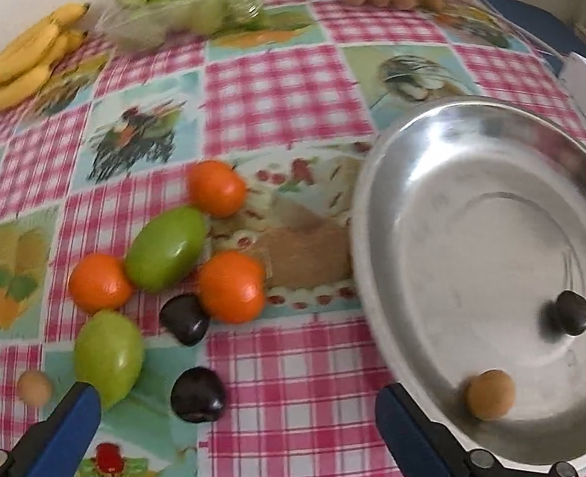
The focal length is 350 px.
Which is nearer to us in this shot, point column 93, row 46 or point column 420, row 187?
point column 420, row 187
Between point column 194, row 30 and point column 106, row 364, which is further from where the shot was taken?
point column 194, row 30
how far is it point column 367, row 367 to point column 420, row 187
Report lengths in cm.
11.5
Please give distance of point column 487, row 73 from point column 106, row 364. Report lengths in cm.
37.9
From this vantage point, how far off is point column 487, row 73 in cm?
26.6
